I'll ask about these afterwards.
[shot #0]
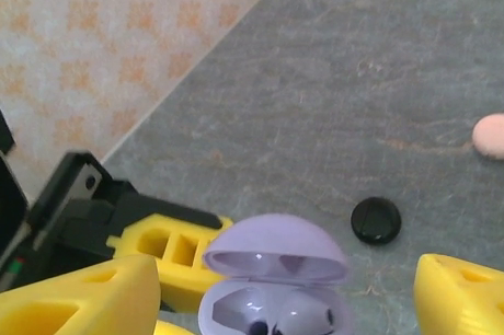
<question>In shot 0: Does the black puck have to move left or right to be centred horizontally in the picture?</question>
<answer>left</answer>
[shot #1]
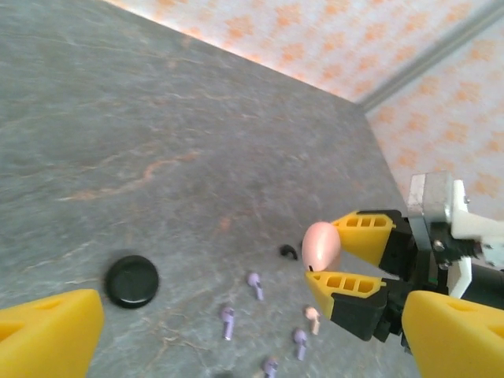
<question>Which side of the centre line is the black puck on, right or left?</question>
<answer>left</answer>
